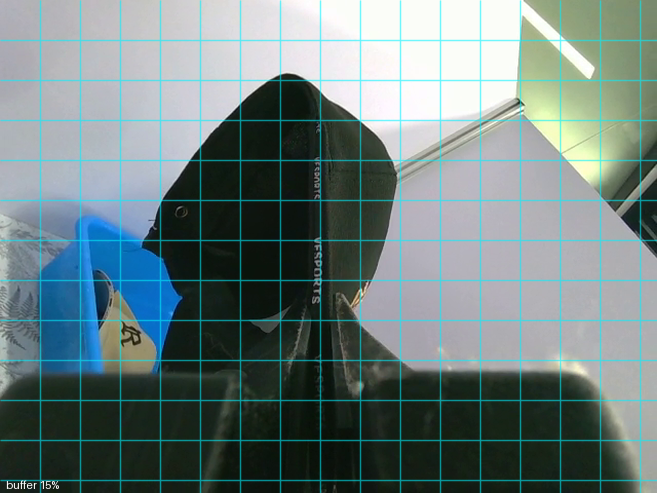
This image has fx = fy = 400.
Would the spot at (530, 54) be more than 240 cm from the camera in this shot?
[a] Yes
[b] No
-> [b]
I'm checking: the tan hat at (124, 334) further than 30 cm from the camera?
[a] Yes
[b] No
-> [a]
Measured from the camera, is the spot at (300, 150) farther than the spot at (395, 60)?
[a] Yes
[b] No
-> [b]
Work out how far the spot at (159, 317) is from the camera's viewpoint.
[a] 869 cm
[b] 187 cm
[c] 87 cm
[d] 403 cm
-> [c]
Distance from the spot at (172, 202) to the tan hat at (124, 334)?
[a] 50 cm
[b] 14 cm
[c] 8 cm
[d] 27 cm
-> [a]
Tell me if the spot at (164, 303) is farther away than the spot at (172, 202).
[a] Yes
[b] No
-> [a]
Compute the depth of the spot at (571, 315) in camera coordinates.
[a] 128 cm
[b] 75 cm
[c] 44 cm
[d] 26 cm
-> [b]
